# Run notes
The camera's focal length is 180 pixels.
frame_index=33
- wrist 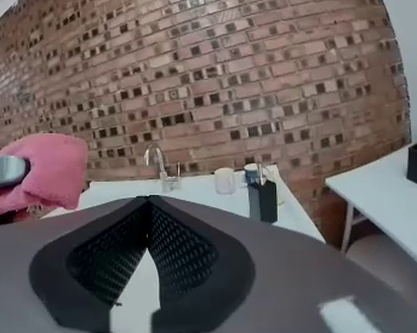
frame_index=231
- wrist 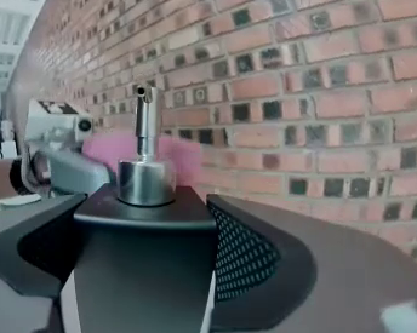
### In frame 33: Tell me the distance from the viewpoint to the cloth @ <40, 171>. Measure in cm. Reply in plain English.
Looks like 12.7 centimetres.

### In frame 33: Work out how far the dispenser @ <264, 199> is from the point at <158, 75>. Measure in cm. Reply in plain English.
Estimated: 71.4 centimetres.

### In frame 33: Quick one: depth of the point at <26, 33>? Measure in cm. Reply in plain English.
It's about 69.2 centimetres away.

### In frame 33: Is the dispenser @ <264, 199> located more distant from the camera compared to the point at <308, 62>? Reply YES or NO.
NO

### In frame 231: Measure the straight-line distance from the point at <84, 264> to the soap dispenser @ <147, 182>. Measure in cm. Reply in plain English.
About 6.0 centimetres, straight-line.

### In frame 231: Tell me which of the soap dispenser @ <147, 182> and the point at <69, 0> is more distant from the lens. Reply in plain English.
The point at <69, 0>, I'd say.

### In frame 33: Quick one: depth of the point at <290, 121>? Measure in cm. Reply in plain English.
The camera is 86.1 centimetres from the point at <290, 121>.

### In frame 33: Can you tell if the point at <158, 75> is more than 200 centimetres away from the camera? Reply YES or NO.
NO

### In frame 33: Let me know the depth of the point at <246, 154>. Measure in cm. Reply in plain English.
Close to 92.0 centimetres.

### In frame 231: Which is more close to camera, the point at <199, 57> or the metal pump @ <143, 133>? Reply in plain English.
The nearer one is the metal pump @ <143, 133>.

